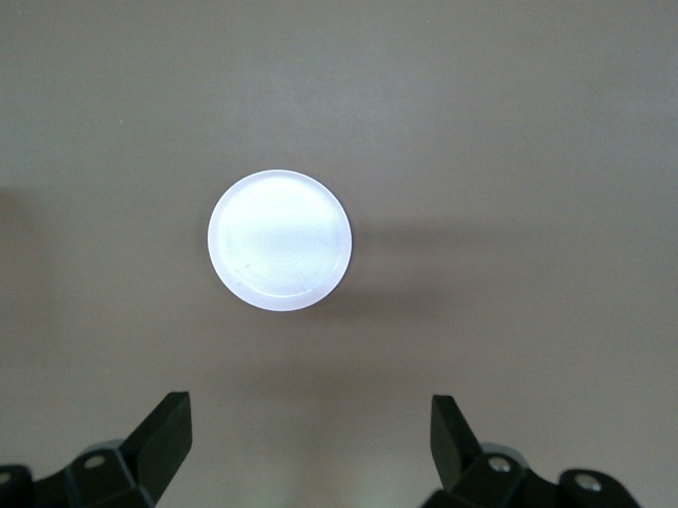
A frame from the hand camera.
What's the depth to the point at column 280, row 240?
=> 21.4 inches
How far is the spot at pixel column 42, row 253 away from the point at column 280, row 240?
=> 12.6 inches
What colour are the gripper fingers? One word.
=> Black
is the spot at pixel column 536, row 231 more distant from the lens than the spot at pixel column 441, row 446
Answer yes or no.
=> yes
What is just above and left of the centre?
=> It is a bright white round disc with a rim, like a plate or a round light.
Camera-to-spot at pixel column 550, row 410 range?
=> 23.3 inches
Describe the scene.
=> A bright white disc with a rim sits against a plain greyish surface with soft shadows. Two dark gripper fingers reach in from the bottom corners. Nothing else stands out in view.
